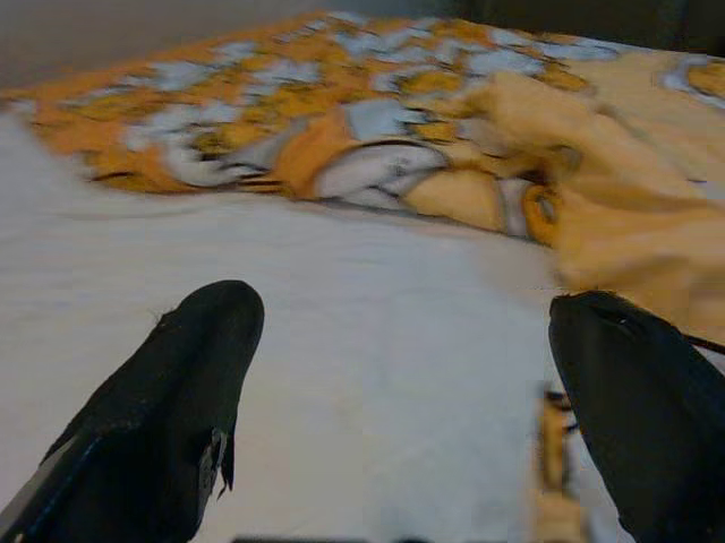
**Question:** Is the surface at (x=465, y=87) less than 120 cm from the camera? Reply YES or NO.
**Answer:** YES

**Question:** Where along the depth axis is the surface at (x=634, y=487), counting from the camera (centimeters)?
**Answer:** 7.4 cm

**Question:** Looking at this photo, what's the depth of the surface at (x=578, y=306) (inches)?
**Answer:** 3.6 in

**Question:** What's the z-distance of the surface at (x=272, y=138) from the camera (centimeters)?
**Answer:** 54.7 cm

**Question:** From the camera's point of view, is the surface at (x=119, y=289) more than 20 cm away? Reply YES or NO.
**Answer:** YES

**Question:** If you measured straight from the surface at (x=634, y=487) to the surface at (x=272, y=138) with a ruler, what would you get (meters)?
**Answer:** 0.536 m

